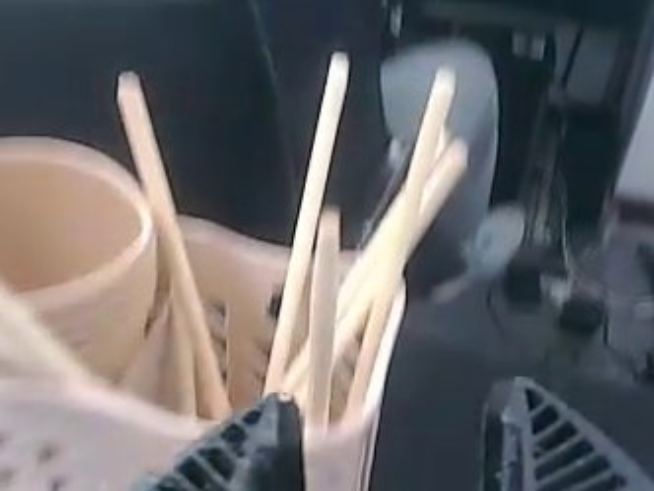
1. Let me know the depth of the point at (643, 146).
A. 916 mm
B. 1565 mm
B
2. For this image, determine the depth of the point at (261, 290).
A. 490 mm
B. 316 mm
B
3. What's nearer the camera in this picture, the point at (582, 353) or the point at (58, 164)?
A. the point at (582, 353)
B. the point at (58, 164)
B
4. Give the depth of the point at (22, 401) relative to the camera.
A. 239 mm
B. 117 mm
A
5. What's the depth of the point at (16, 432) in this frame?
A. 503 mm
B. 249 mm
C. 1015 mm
B
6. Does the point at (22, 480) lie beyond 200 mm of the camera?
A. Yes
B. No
A
